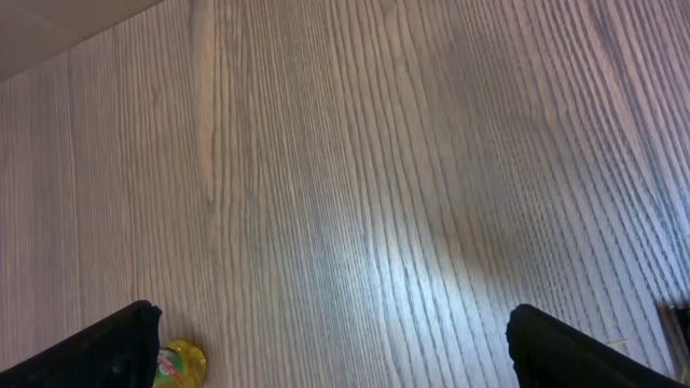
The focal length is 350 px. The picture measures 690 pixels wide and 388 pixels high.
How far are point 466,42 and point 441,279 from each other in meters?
0.199

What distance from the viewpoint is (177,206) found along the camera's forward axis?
38.0cm

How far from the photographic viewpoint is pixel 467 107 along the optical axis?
0.288 meters

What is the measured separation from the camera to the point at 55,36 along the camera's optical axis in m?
0.453

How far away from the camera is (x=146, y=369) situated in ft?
0.280

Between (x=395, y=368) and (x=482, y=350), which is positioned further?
(x=395, y=368)

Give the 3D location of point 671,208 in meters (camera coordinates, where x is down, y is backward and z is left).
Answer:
(0.011, -0.236, -0.225)

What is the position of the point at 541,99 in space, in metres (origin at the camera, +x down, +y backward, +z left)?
(-0.072, -0.270, -0.155)

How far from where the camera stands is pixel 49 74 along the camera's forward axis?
0.481m

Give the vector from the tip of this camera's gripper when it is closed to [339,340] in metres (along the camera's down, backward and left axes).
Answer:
(0.094, -0.210, 0.002)

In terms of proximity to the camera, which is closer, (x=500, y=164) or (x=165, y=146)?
(x=500, y=164)

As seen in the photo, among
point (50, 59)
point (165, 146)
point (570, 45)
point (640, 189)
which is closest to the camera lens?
point (640, 189)

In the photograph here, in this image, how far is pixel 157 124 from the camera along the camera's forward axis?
40.2 centimetres

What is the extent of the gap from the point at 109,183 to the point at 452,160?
0.395 metres

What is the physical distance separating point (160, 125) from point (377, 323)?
32.3 centimetres

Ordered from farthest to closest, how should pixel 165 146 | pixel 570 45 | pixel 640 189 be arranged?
1. pixel 165 146
2. pixel 570 45
3. pixel 640 189

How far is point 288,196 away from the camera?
0.336 m

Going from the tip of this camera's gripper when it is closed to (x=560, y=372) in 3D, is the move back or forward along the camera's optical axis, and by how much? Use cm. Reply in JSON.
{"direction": "back", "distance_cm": 1.9}

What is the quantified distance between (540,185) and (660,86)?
10.4cm

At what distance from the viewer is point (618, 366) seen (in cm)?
6.2

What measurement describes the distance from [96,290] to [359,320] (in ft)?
1.060

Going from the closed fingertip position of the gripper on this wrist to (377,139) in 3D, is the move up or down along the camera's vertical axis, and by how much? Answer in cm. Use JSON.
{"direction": "up", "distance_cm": 8.2}

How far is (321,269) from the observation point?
317 mm

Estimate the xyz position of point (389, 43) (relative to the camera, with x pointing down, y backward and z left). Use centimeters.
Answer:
(-13.5, -31.7, -4.4)

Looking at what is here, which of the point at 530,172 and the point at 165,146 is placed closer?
the point at 530,172

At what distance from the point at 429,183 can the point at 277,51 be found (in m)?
0.206

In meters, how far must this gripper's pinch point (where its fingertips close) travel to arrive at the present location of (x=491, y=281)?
0.212
